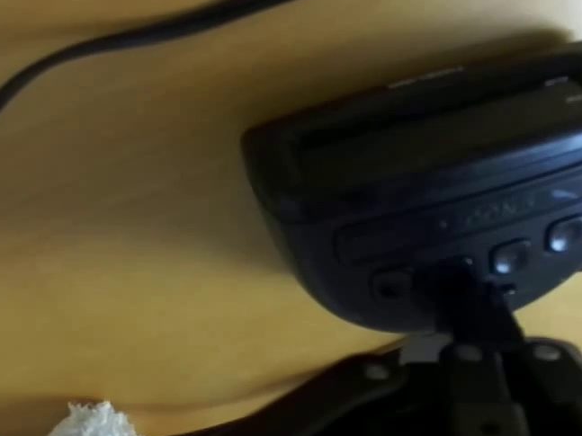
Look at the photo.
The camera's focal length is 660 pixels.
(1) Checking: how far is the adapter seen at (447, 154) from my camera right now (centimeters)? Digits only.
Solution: 14.7
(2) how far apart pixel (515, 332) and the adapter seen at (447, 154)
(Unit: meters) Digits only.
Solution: 0.042
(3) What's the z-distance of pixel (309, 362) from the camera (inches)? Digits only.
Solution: 8.5
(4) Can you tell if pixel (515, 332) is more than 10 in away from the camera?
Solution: no
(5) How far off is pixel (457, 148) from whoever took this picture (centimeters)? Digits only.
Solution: 14.7
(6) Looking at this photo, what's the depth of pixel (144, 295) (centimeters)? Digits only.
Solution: 19.6
